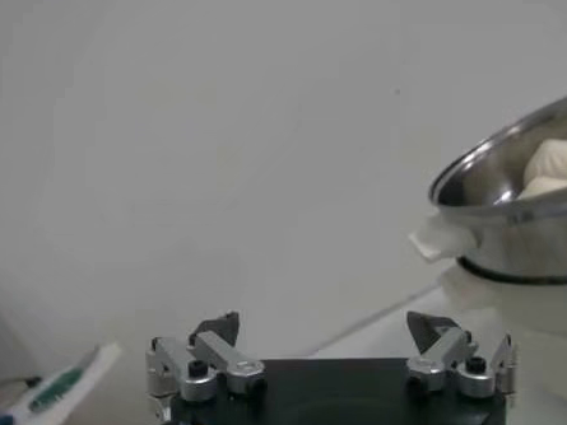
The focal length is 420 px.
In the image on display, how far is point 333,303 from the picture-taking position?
729mm

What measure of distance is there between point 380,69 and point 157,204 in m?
0.422

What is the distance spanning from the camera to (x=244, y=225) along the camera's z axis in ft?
2.328

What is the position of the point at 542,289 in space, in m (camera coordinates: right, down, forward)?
(0.200, 0.059, 0.311)

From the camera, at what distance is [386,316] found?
0.710 metres

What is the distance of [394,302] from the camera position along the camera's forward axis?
724 millimetres

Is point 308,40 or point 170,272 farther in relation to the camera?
point 170,272

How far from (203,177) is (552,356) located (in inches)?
21.14

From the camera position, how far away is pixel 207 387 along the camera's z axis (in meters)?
0.154

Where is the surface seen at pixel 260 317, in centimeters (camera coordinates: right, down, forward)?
(-4.0, 18.6, 73.9)

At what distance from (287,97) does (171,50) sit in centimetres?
19.3

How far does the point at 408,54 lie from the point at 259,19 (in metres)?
0.236

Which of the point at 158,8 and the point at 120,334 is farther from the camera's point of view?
the point at 120,334

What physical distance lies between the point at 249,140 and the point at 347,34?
223 mm

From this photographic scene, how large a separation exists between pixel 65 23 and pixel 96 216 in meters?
0.305

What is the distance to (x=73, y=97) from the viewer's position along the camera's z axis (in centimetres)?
68.2

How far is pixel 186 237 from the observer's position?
0.717 metres

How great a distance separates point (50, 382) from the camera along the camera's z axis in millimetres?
603

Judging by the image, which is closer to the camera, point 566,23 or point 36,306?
point 566,23

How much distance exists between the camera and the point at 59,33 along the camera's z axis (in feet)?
2.182

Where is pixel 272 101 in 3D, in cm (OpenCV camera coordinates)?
(-1.7, -17.6, 66.9)
